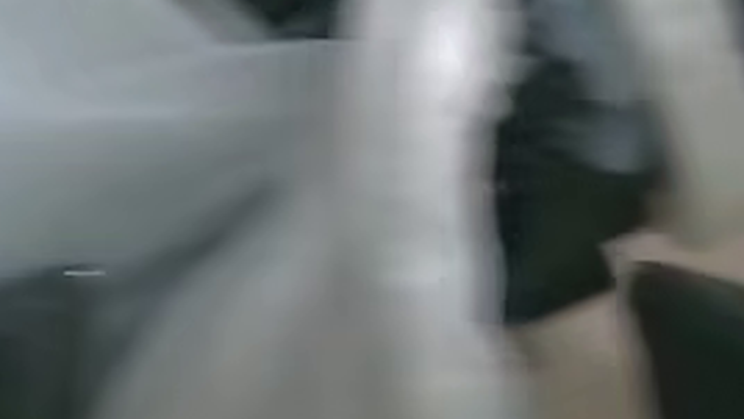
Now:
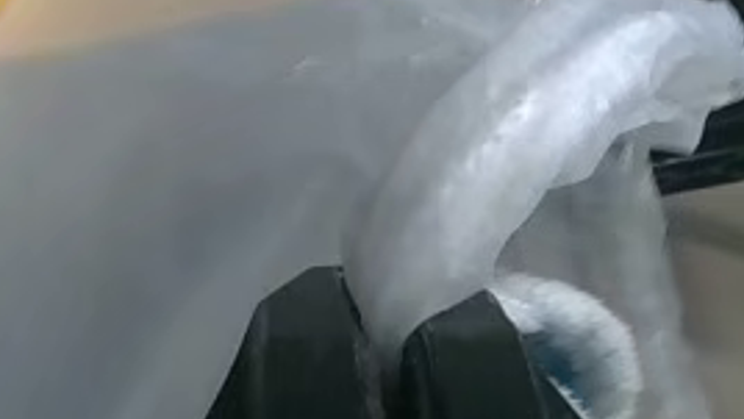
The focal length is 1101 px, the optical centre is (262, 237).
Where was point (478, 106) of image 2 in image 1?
moved
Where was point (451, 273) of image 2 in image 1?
moved
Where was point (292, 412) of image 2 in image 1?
on the gripper
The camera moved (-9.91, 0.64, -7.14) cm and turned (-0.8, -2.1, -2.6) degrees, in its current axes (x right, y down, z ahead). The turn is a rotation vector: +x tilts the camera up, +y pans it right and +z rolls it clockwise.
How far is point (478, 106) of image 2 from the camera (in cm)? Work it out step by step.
In image 1: it moved, so can't triangulate
Estimated depth ≈ 8.2 cm
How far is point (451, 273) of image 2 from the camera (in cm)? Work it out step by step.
In image 1: it moved, so can't triangulate
Estimated depth ≈ 7.9 cm
